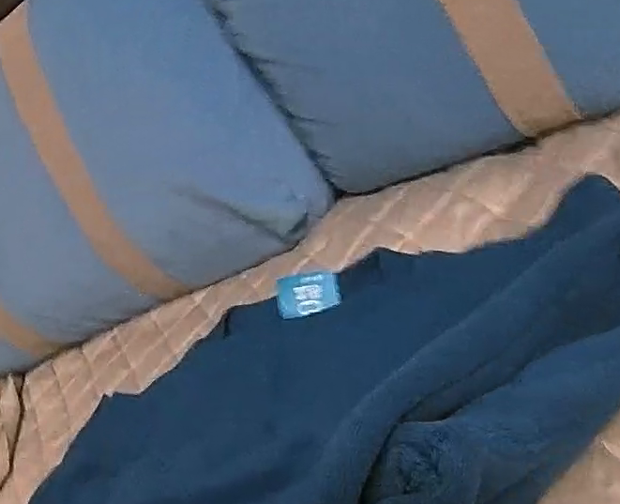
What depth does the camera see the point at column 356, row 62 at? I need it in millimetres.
Estimated at 463 millimetres.
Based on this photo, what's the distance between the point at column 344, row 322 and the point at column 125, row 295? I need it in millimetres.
Around 312 millimetres.
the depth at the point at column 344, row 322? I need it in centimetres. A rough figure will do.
I'd estimate 42 centimetres.
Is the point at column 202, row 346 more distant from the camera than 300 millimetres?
yes
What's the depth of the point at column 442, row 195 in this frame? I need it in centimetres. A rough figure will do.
Roughly 48 centimetres.
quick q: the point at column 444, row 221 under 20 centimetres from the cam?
no
